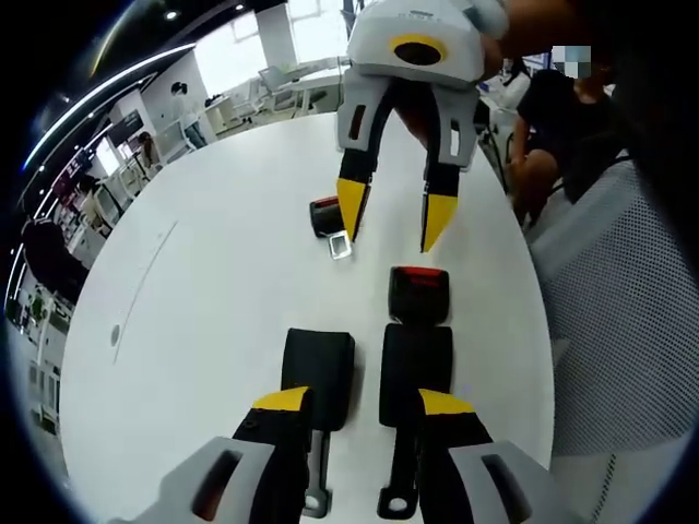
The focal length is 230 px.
The distance between the camera and point (274,176) comes out to 14 inches.
Along the camera's viewing axis, point (238,274) is 10 inches out.
Comparing point (519,324) with point (389,240), the nearer to the camera is point (519,324).
The real-world distance between point (216,182) and point (489,353) is approximately 21 inches.
Checking point (216,182) against point (377,344), the one with less depth is point (377,344).
